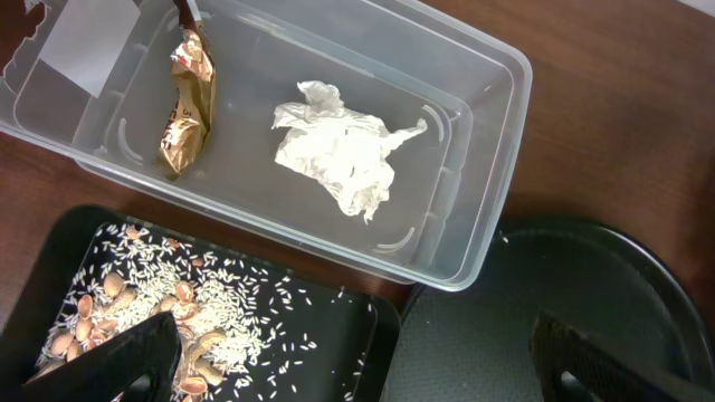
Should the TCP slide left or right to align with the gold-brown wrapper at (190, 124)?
left
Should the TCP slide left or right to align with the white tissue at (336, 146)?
left
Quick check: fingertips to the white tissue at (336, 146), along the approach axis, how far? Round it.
22 centimetres
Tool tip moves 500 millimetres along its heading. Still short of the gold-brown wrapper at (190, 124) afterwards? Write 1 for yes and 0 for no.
0
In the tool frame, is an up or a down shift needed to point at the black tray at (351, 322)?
down
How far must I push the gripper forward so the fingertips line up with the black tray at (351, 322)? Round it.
18 centimetres
